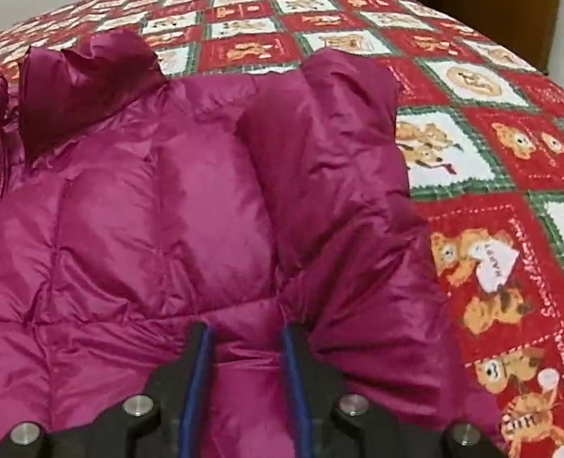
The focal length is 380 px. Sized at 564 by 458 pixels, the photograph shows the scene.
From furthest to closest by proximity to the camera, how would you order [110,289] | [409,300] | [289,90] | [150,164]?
[150,164], [289,90], [110,289], [409,300]

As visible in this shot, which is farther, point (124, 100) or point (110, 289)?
point (124, 100)

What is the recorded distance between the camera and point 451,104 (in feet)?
0.811

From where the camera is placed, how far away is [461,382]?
0.283ft

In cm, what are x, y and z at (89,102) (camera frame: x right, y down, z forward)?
(-12.2, -8.3, 21.0)

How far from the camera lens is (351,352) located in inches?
4.01

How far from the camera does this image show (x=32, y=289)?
12.6cm

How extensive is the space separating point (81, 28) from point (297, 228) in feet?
2.078

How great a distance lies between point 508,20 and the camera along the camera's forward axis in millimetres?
1615

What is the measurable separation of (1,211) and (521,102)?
383mm

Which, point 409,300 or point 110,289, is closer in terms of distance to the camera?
point 409,300

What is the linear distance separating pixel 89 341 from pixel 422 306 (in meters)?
0.106

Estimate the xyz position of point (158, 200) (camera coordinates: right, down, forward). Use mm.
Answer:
(-53, -13, 156)

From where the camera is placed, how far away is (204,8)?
0.498 m

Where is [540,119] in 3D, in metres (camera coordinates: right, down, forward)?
(0.210, -0.088, 0.242)

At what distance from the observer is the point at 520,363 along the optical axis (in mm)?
114

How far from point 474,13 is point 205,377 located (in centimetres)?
258.2

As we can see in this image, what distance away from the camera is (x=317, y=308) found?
0.379 feet

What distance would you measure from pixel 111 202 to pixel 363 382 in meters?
0.127

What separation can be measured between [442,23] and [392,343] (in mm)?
496

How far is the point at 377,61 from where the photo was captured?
1.001 feet

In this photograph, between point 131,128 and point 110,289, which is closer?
point 110,289

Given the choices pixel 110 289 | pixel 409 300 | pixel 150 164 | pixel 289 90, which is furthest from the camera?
pixel 150 164
